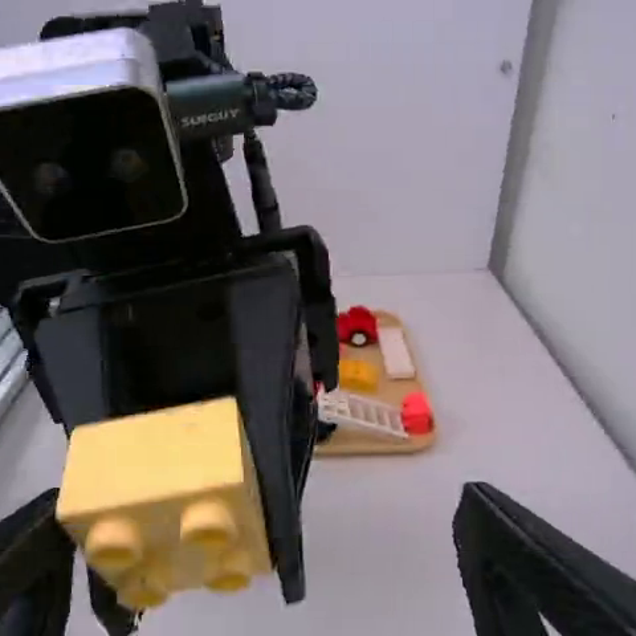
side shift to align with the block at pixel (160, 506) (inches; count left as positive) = 0.7
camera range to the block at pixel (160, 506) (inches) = 3.4
